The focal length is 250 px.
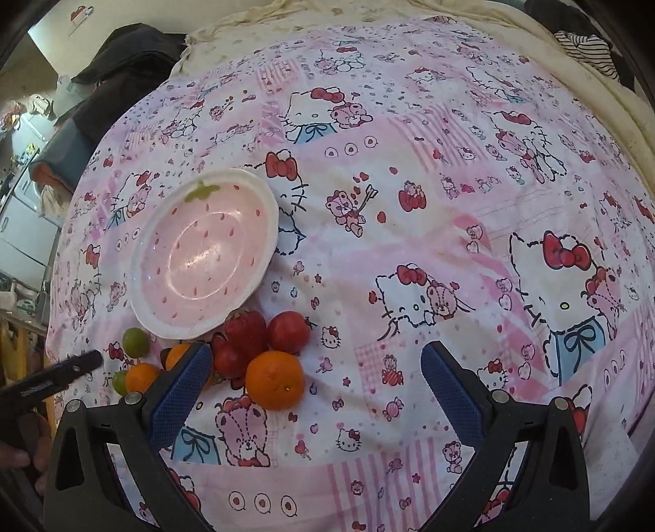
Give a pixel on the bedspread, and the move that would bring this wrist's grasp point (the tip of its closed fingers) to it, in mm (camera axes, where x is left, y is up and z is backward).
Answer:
(409, 228), offset (-77, 73, -73)

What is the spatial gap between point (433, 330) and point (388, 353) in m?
0.036

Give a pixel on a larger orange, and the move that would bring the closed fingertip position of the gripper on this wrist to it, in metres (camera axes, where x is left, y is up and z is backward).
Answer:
[275,379], offset (0.028, -0.033, -0.023)

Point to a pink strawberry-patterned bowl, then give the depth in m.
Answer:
(270, 204), 0.233 m

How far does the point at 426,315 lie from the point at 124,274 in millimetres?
358

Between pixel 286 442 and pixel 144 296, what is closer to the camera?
pixel 286 442

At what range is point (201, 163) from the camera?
0.294 metres

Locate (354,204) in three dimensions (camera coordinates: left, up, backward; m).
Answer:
(-0.034, 0.062, -0.223)

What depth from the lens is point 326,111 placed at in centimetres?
27.9

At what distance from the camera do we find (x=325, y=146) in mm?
252

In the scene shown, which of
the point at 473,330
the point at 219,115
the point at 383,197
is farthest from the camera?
the point at 219,115

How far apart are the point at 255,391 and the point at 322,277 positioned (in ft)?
0.325

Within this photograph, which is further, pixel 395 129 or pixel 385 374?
pixel 395 129

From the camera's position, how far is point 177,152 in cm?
33.5

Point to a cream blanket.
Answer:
[286,16]

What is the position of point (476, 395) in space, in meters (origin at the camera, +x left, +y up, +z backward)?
(-0.053, -0.041, -0.064)

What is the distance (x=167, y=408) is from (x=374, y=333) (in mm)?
139

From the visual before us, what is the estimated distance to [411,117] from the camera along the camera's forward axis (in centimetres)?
23.6

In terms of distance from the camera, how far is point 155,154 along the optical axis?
351 millimetres

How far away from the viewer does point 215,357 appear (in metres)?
0.186

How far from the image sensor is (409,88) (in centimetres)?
26.7
